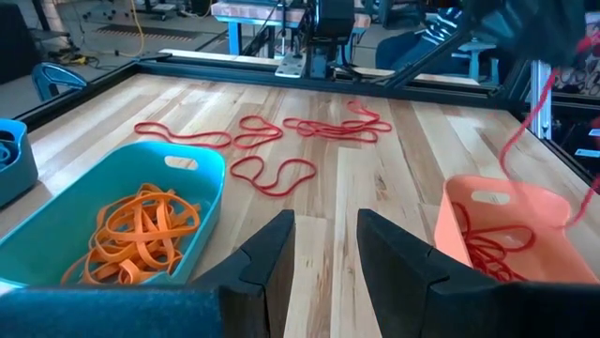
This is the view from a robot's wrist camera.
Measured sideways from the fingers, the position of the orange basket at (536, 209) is 19.6 cm to the right.
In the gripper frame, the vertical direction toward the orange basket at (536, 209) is down.
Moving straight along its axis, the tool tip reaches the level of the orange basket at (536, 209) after 14.1 cm.
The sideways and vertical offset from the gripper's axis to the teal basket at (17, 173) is 28.1 cm to the left and 4.3 cm down.
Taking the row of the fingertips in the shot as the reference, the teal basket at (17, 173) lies above it.
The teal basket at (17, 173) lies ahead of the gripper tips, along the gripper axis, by 17.0 cm.
